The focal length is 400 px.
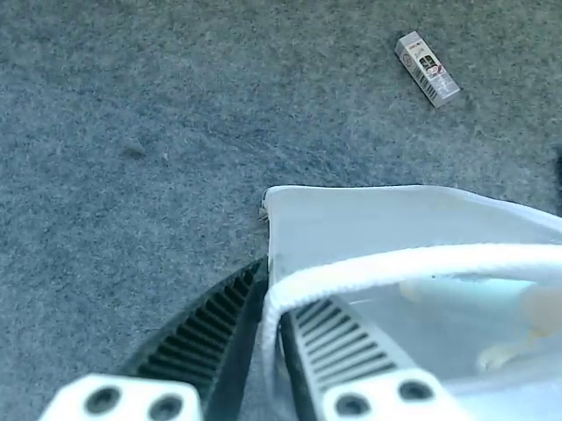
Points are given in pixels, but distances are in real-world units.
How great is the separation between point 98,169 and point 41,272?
85mm

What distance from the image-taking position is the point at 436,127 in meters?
0.298

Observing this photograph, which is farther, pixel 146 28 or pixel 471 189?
pixel 146 28

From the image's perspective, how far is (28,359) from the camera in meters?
0.274

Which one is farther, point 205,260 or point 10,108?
point 10,108

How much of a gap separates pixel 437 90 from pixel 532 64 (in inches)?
3.40

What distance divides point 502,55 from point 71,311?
0.375m

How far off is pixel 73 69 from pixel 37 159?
0.080 meters

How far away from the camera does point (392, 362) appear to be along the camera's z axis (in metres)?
0.086

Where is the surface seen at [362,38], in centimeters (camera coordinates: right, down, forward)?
(6.5, -13.8, 31.9)

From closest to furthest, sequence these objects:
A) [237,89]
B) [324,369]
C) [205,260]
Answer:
[324,369]
[205,260]
[237,89]

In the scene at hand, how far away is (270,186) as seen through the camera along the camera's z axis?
29.3 cm

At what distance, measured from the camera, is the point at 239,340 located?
4.06 inches

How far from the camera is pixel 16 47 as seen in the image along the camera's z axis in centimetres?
33.5

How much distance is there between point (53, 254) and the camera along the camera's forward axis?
291mm

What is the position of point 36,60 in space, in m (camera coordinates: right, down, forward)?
(-0.204, -0.125, 0.331)

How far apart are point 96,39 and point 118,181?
0.422 feet

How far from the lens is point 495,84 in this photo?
0.999ft

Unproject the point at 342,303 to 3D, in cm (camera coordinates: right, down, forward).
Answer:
(1.7, 2.5, 10.8)

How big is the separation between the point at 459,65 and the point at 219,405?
0.312 m

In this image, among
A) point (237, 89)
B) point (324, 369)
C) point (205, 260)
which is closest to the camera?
point (324, 369)

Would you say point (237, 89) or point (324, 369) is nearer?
point (324, 369)

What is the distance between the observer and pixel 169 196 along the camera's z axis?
0.297 m
